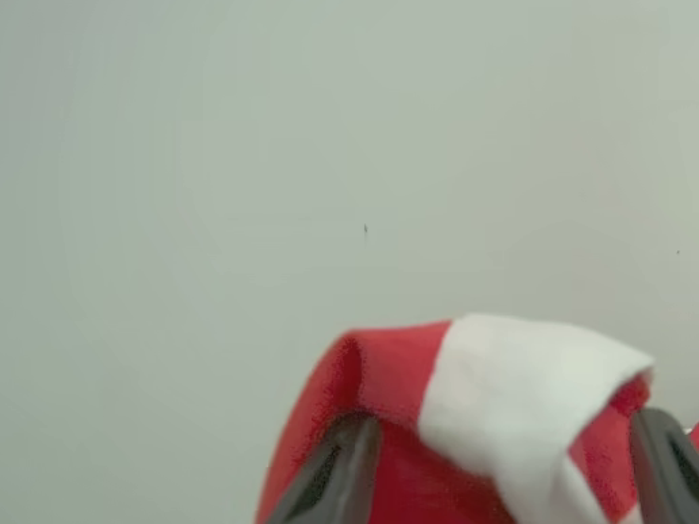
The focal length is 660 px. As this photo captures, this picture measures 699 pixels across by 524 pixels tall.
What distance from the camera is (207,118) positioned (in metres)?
0.621

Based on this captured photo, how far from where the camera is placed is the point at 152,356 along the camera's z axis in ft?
2.046

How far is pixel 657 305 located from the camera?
950mm

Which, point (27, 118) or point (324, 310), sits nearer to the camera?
point (27, 118)

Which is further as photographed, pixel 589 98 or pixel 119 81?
pixel 589 98

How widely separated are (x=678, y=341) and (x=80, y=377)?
84.5cm

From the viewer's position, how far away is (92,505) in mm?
615

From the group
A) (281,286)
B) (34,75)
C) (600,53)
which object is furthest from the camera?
(600,53)

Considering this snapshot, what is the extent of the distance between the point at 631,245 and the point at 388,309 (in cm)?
40.2

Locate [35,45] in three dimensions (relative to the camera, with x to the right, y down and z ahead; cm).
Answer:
(-22.3, -15.4, 56.1)

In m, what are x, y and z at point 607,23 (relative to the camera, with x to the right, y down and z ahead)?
(0.312, -0.291, 0.812)

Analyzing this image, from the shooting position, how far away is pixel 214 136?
62.6 centimetres

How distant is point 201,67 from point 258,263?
0.171 meters

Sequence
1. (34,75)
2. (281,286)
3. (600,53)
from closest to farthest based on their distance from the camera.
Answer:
(34,75) → (281,286) → (600,53)

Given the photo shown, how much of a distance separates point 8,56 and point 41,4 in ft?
0.146

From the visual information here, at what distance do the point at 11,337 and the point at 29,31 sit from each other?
22.8 cm

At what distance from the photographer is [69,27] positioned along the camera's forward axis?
0.569m

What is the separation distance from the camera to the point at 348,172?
0.686 meters

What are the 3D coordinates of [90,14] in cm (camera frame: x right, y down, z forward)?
(-18.9, -18.2, 57.4)

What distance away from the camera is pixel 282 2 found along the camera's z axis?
2.093ft

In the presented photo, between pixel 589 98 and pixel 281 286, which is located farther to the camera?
pixel 589 98

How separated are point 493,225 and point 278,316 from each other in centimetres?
27.7

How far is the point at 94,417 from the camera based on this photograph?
60.6cm
